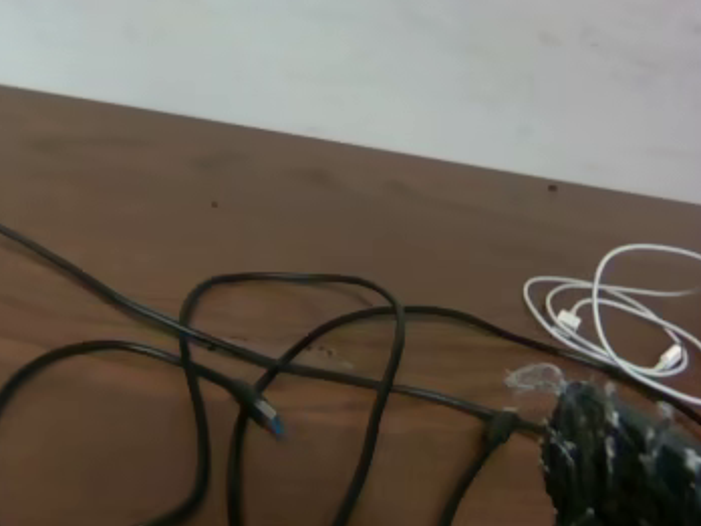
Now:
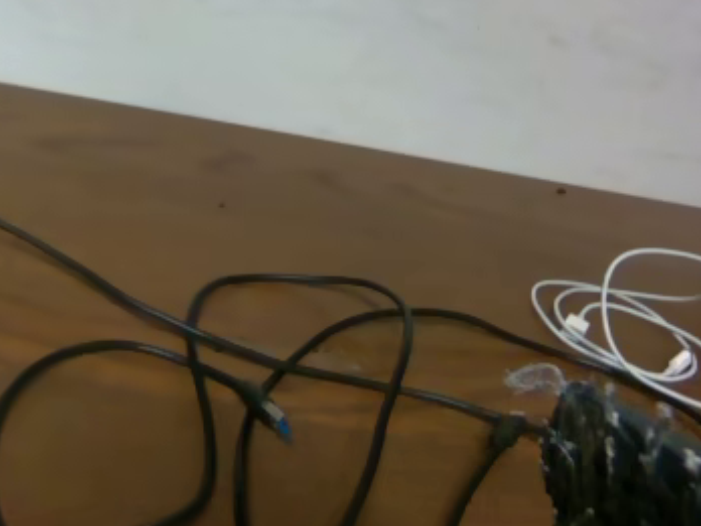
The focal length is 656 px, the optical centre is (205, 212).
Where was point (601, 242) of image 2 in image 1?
[592, 239]
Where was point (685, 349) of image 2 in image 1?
[676, 344]
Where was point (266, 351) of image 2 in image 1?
[259, 350]
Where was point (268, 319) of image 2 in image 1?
[261, 318]
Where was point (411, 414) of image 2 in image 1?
[404, 411]
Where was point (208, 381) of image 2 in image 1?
[201, 381]
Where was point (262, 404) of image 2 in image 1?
[255, 403]
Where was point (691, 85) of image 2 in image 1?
[681, 81]
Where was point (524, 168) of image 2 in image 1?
[516, 165]
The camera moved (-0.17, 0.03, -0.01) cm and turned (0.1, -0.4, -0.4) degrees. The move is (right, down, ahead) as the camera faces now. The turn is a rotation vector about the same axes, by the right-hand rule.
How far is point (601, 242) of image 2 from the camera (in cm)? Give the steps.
In image 1: (592, 239)
Lens distortion: small
Corrected for the turn = (592, 239) rotated by (-0.1, 0.4, 0.4) degrees = (598, 243)
Disparity in x = 598 - 601 = -3 px, too small to triangulate
Estimated depth ≈ 53.3 cm
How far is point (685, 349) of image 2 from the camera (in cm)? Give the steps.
In image 1: (676, 344)
Lens distortion: small
Corrected for the turn = (676, 344) rotated by (-0.1, 0.4, 0.4) degrees = (682, 349)
Disparity in x = 682 - 685 = -3 px, too small to triangulate
Estimated depth ≈ 41.7 cm
